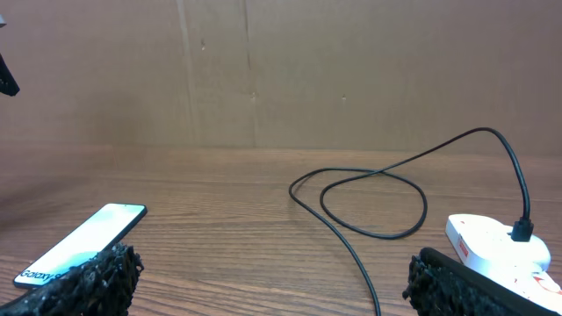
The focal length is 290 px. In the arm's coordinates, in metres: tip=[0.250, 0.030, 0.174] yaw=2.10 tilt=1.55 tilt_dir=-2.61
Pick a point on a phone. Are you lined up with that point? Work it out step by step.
Phone: pixel (108, 225)
Spot straight below the gripper: below the image
Gap right in the image: about -0.255 m
Gap up in the image: about 0.253 m
Image right, in the arm's axes = (cos(yaw), sin(yaw)) = (cos(2.10), sin(2.10)) = (-0.505, 0.863)
Image up, in the arm's axes = (-sin(yaw), cos(yaw)) = (-0.863, -0.505)
Move = gap right * image right + gap up * image up = -0.255 * (-0.505, 0.863) + 0.253 * (-0.863, -0.505) = (-0.090, -0.348) m
Goal = tip + move = (0.250, 0.030) + (-0.090, -0.348) = (0.160, -0.318) m
Distance to move = sqrt((-0.090)^2 + (-0.348)^2) = 0.359 m
Lined up (within 0.02 m)? 0.359 >= 0.02, so no
